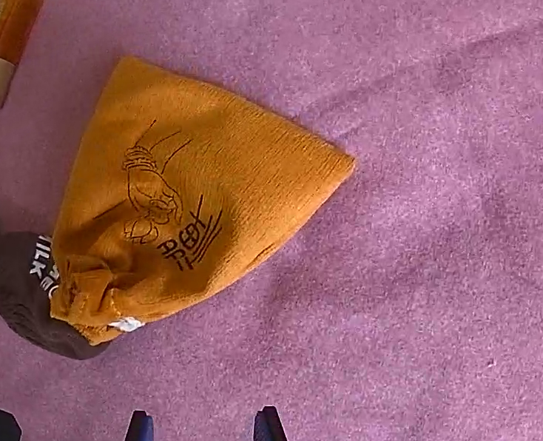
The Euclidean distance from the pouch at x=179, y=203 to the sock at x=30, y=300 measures 107 mm.
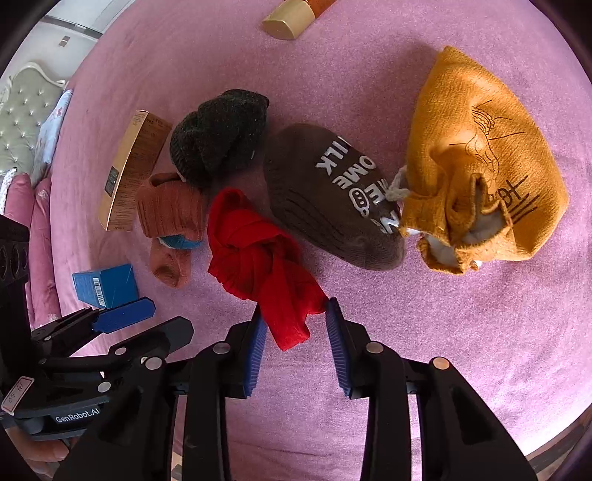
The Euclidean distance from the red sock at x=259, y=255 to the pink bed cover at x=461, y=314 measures 125 mm.
